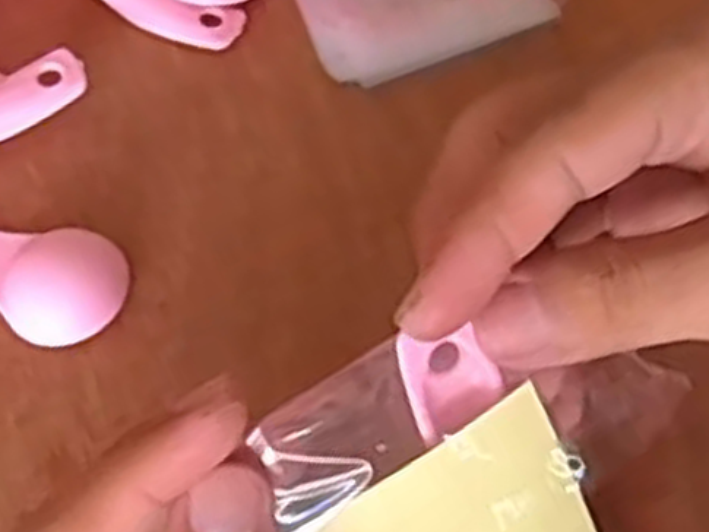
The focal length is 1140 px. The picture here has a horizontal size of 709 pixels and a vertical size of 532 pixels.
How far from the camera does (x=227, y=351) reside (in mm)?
330

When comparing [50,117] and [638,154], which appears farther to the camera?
[50,117]

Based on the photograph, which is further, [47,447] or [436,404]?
[47,447]

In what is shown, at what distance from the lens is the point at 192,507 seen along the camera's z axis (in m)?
0.214

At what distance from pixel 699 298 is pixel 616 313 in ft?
0.051

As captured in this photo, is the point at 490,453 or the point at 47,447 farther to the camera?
the point at 47,447

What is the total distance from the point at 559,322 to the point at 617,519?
10.4 cm

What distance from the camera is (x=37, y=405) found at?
12.88 inches

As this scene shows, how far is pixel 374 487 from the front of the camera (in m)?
0.231

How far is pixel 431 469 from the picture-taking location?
0.770 ft

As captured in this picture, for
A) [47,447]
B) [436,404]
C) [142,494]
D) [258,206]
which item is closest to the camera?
[142,494]

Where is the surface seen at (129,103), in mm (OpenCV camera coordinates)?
(-75, -54, 376)

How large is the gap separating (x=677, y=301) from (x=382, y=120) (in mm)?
173

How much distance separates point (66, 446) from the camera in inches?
12.64

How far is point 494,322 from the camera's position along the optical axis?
0.740ft

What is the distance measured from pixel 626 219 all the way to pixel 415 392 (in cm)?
6.6

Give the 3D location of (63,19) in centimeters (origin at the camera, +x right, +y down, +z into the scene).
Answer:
(-10.2, -8.6, 39.5)

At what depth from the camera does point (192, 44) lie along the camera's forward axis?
381mm

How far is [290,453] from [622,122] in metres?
0.092

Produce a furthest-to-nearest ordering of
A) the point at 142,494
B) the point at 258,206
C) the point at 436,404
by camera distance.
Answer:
the point at 258,206, the point at 436,404, the point at 142,494

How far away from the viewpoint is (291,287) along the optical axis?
342 millimetres

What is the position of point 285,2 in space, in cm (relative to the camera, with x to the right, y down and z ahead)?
(-2.4, -9.1, 38.7)

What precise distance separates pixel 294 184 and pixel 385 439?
14.4cm
